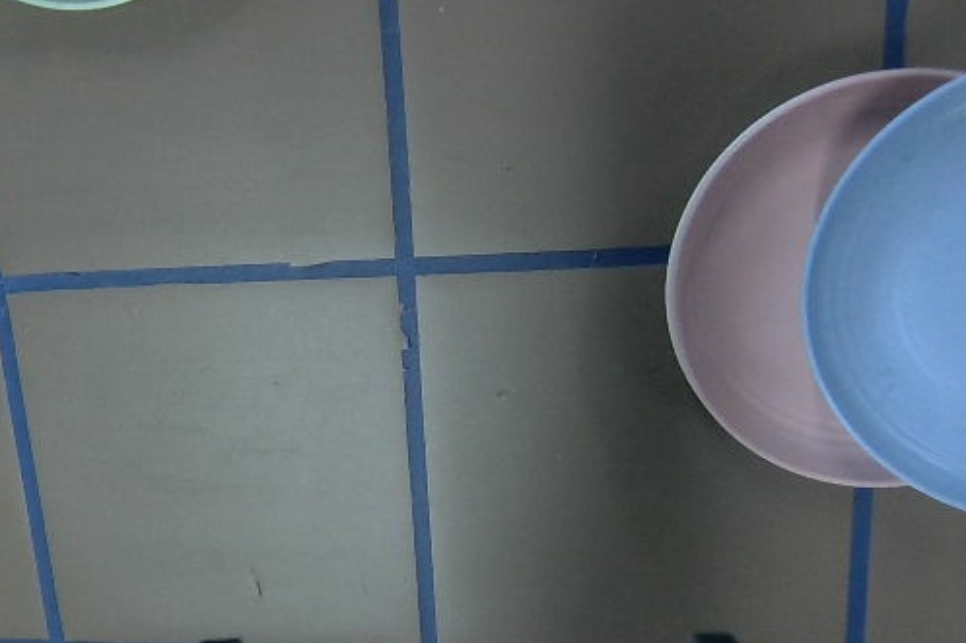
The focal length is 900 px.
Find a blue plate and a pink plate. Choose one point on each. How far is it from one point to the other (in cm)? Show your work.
Blue plate: pixel (906, 269), depth ≈ 44.7 cm
Pink plate: pixel (751, 214), depth ≈ 44.7 cm
Gap across the image ≈ 8.2 cm
Depth gap = 44.7 − 44.7 = 0.0 cm
Straight-line distance = √(gap across the image² + depth gap²) = √(8.2² + 0.0²) = 8.2 cm
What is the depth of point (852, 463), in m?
0.460
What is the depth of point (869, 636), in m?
0.504
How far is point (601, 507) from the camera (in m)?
0.507
